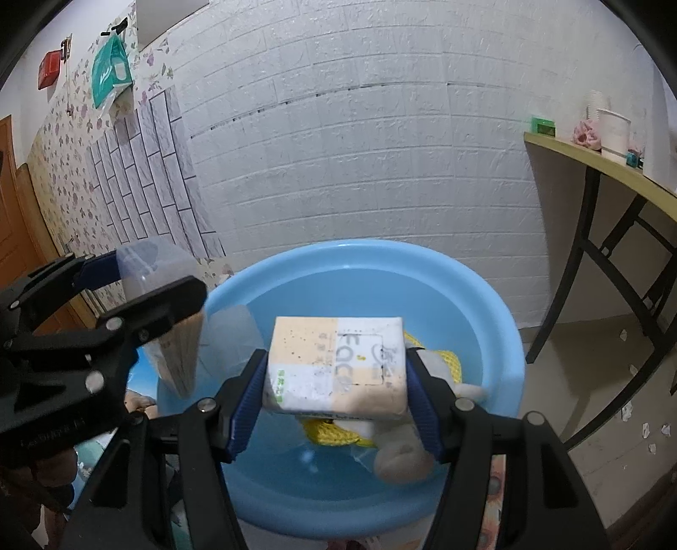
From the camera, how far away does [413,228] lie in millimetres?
630

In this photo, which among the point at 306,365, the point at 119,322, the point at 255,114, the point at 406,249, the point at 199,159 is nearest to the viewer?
the point at 119,322

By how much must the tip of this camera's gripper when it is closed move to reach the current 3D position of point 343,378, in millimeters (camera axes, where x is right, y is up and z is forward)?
(2, -1, -28)

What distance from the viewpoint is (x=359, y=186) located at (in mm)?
591

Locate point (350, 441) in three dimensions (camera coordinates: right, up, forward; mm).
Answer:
(8, -78, 113)

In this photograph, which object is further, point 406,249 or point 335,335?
point 406,249

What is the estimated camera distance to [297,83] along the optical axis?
454mm

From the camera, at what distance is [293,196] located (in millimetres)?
633

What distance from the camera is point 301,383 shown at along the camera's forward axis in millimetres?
101

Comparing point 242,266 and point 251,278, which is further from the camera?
point 242,266

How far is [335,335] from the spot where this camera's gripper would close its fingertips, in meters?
0.022

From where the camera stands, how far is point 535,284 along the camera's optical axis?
642mm

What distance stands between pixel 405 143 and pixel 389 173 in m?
0.085

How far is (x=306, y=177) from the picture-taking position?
23.55 inches

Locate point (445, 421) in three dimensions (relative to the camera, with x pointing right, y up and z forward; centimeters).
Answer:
(3.4, -4.2, 6.7)

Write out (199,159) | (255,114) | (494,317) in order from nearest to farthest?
1. (494,317)
2. (255,114)
3. (199,159)

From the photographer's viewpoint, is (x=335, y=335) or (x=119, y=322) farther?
(x=335, y=335)

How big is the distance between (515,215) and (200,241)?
94.2 cm

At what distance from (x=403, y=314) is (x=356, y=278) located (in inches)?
2.37

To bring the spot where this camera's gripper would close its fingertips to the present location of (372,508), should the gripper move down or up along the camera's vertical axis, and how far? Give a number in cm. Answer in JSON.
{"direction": "down", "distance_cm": 5.4}

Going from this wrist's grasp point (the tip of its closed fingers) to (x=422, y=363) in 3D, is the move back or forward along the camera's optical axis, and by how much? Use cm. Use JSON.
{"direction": "back", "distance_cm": 3.0}

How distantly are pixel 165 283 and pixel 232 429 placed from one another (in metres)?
0.065

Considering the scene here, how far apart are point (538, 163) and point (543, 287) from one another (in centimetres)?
40.4

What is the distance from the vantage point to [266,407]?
0.327 feet

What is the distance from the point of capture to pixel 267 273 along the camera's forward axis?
257 millimetres

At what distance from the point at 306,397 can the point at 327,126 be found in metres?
0.583

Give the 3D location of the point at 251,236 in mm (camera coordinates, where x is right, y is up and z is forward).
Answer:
(-245, 145, 727)
